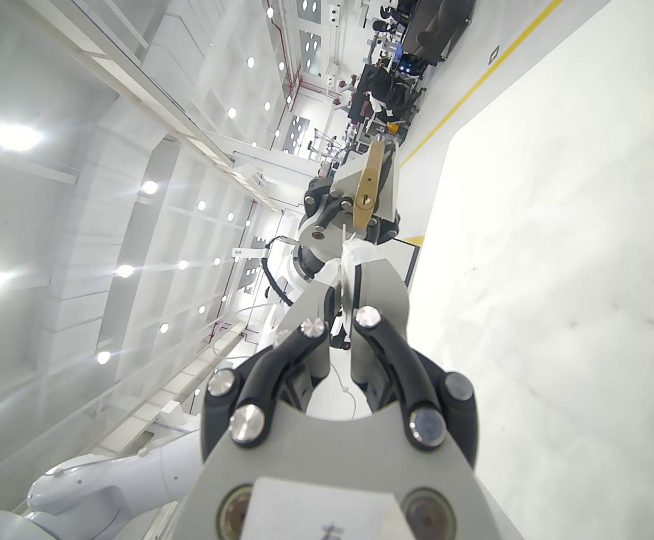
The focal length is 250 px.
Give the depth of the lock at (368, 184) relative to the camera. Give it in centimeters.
15.2 centimeters.
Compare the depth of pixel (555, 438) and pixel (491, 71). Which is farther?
Pixel (491, 71).
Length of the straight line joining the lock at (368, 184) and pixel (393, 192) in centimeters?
2.5 centimeters.
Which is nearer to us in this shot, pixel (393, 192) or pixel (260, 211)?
Pixel (393, 192).
